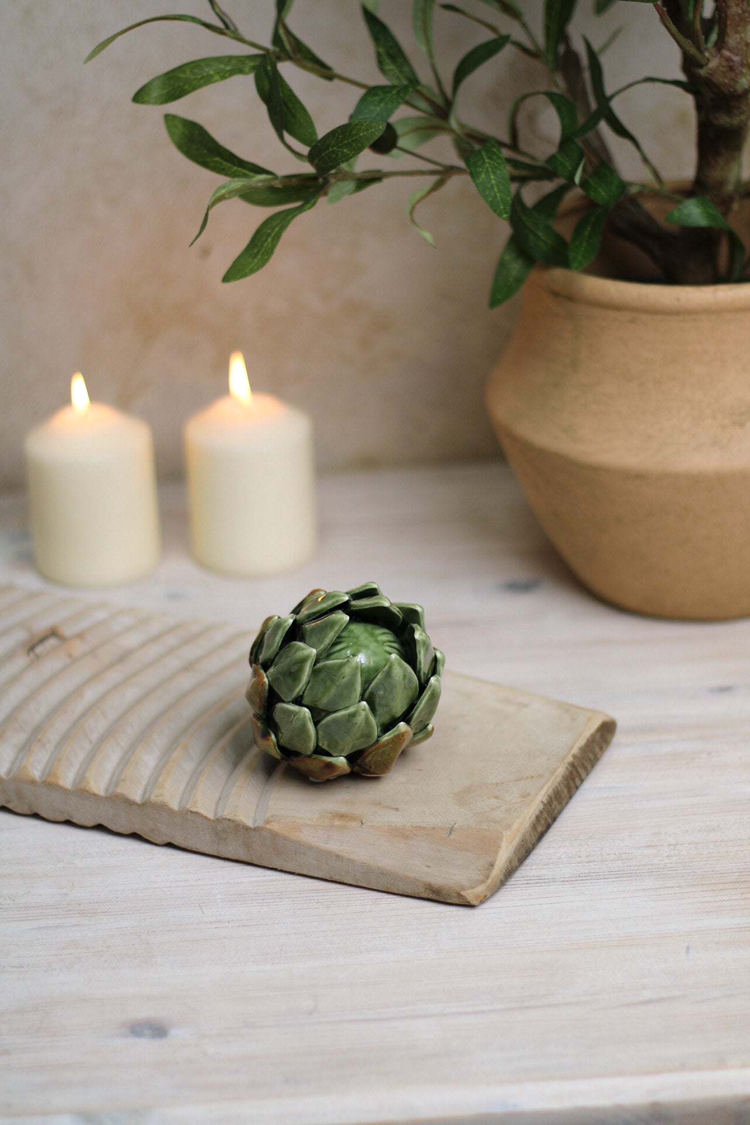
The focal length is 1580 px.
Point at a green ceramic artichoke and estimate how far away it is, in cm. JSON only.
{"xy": [344, 683], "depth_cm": 65.5}
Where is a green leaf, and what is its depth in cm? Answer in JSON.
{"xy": [157, 20], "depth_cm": 76.5}
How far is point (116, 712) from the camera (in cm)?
72.8
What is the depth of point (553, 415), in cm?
79.3
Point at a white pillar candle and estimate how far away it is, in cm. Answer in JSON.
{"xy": [249, 483], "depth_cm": 88.3}
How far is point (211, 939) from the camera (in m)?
0.64
